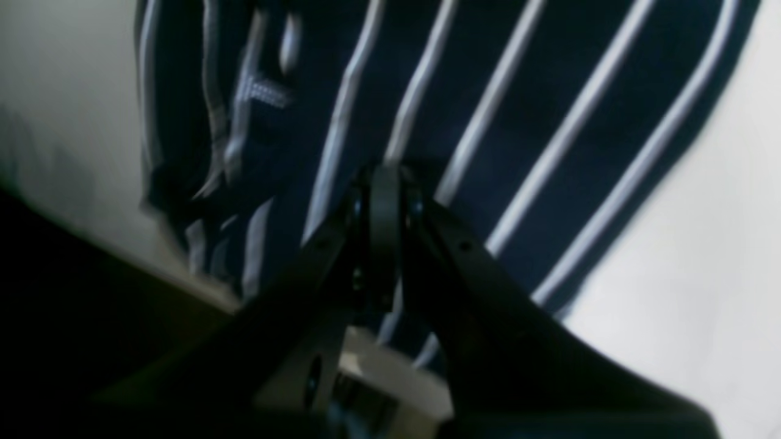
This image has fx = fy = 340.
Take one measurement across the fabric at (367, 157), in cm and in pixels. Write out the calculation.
Physical size ≈ 29.3 cm
Edges: (144, 157), (678, 157)
Apparent size = 678 − 144 = 534 px
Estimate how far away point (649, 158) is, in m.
0.148
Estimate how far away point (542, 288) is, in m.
0.174
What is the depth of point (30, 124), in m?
0.246
